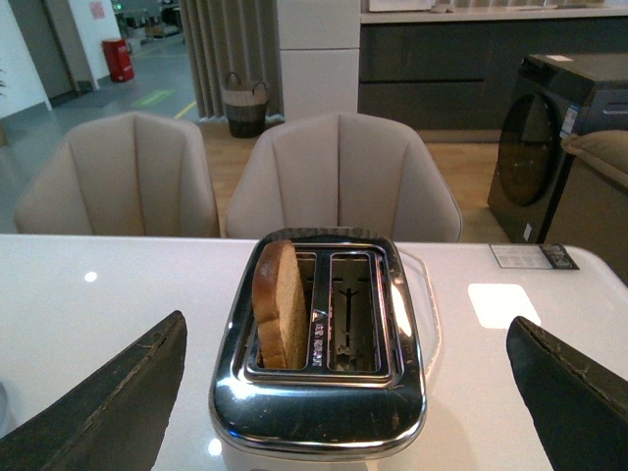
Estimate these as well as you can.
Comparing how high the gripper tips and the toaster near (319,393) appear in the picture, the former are higher.
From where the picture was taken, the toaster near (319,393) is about 265 mm away.
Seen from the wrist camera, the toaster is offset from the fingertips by 5 mm left.
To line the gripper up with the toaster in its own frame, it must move 153 mm down.
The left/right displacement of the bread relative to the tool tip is 36 mm left.
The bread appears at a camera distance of 292 mm.
